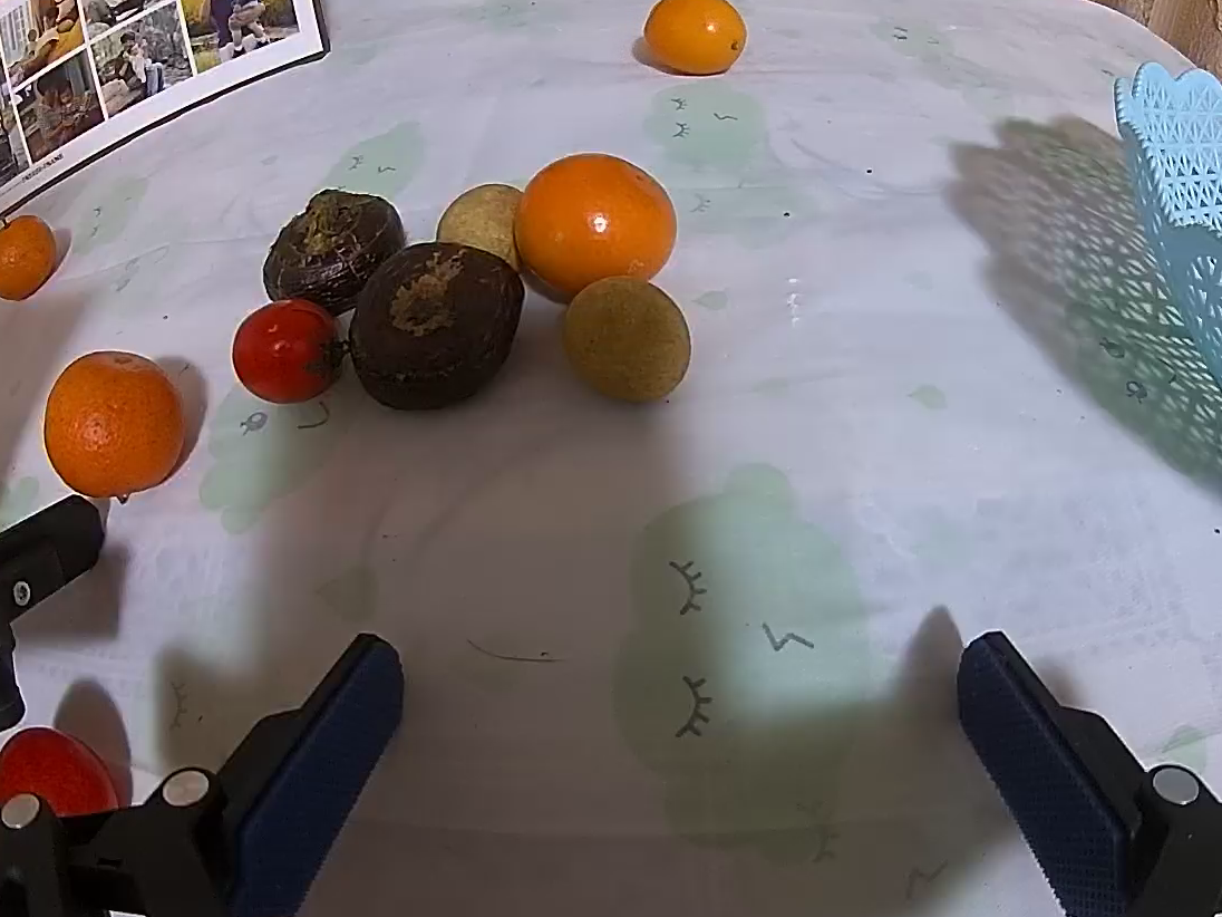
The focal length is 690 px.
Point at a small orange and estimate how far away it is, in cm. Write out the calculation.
Position in the image: (597, 215)
Opposite edges: (515, 235), (672, 205)
Size in the image = √((672 − 515)² + (235 − 205)²) = 160 px
True size ≈ 3.6 cm
Distance from the camera = focal length × true size / size in the image = 690 × 3.6 / 160 = 15.5 cm
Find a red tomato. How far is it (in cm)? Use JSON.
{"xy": [287, 346], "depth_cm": 13.7}
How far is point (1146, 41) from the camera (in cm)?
34.8
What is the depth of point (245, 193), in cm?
21.5
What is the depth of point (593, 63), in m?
0.26
